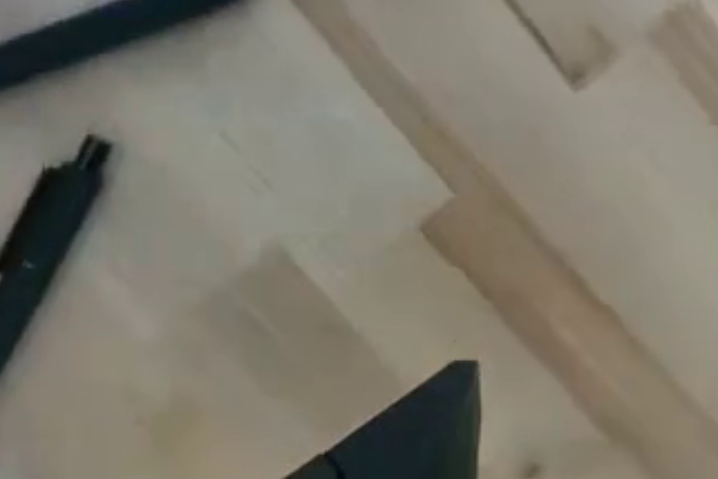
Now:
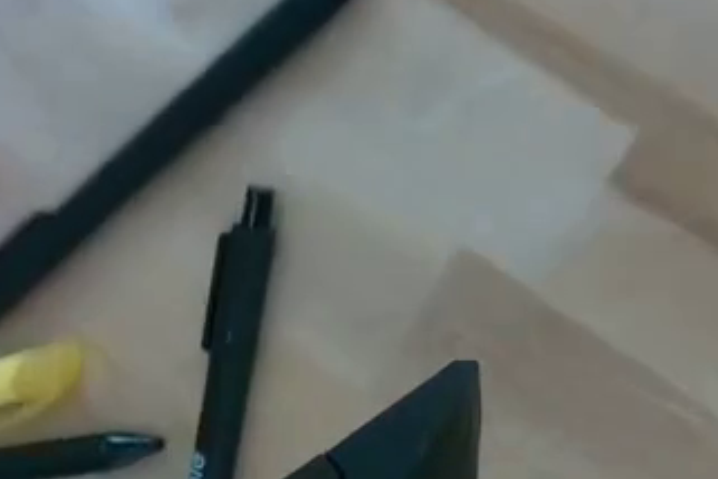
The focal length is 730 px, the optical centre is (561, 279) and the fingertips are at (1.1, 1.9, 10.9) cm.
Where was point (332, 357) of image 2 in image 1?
[122, 306]
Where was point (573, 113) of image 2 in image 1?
[403, 162]
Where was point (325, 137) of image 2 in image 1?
[172, 111]
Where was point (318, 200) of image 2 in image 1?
[148, 163]
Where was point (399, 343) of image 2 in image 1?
[190, 309]
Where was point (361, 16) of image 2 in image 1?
[241, 20]
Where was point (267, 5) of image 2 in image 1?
out of view
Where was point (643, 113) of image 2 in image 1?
[461, 179]
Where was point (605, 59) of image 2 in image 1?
[443, 127]
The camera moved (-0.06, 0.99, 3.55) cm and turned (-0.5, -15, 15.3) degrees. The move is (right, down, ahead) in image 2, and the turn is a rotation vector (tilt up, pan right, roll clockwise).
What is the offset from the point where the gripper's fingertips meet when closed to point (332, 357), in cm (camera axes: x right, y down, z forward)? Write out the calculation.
Match in image 1: (122, 306)
Lens distortion: small
Without the rotation = (122, 306) rotated by (0.5, 15, -15.3) degrees = (368, 376)
Shift in x = 368 - 332 = 36 px
Pixels from centre = 368 - 561 = -193 px
Depth = (focal length * move right - pixels from centre * move ahead) / shift = (730 * (-0.06) - (-193) * 3.55) / 36 = (-43.8 - (-685.15)) / 36 = 641.35 / 36 = 17.8 cm
Right of the camera = (x - centre x) * depth / focal length = (332 - 561) * 17.8 / 730 = -5.6 cm
Down from the camera = (y - centre y) * depth / focal length = (357 - 279) * 17.8 / 730 = 1.9 cm
Offset = (right, down, depth) - fingertips = (-5.6, 1.9, 17.8) - (1.1, 1.9, 10.9) = (-6.7, 0.0, 6.9) cm
Would the fingertips close on that exact spot? no
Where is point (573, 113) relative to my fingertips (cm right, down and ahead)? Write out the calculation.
Match in image 1: (403, 162)
Lens distortion: small
Without the rotation = (403, 162) rotated by (0.5, 15, -15.3) degrees = (569, 178)
Shift in y = 178 - 113 = 65 px
Pixels from centre = 178 - 279 = -101 px
Depth = (focal length * move down - pixels from centre * move ahead) / shift = (730 * 0.99 - (-101) * 3.55) / 65 = (722.7 - (-358.55)) / 65 = 1081.25 / 65 = 16.6 cm
Right of the camera = (x - centre x) * depth / focal length = (573 - 561) * 16.6 / 730 = 0.3 cm
Down from the camera = (y - centre y) * depth / focal length = (113 - 279) * 16.6 / 730 = -3.8 cm
Offset = (right, down, depth) - fingertips = (0.3, -3.8, 16.6) - (1.1, 1.9, 10.9) = (-0.8, -5.7, 5.7) cm
Would the fingertips close on that exact spot? no
